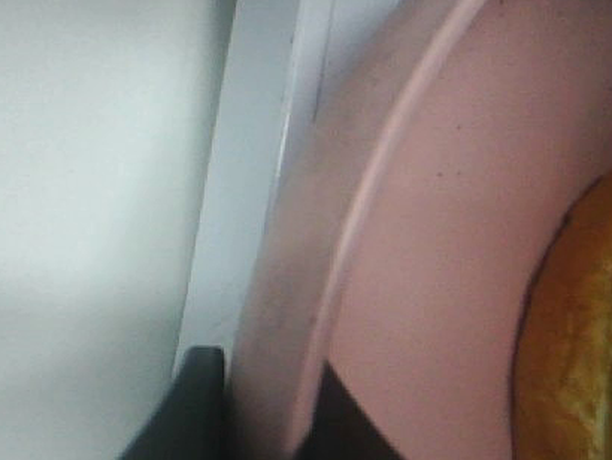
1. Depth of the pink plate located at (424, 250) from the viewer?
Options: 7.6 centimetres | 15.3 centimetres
15.3 centimetres
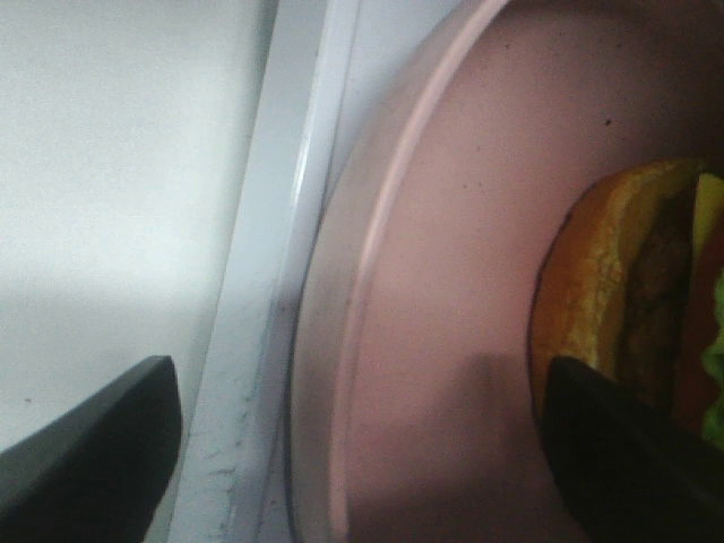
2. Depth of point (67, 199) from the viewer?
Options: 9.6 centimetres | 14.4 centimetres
14.4 centimetres
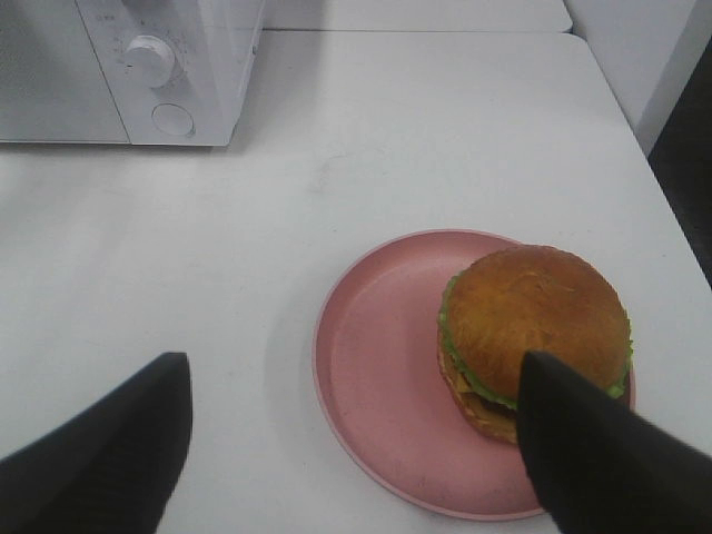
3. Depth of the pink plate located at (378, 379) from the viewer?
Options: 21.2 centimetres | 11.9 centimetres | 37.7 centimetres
37.7 centimetres
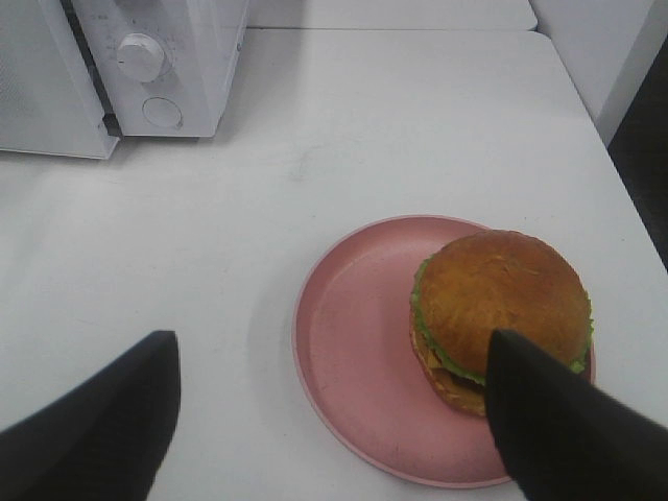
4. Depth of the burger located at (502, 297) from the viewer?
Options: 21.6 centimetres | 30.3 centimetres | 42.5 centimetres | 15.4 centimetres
30.3 centimetres
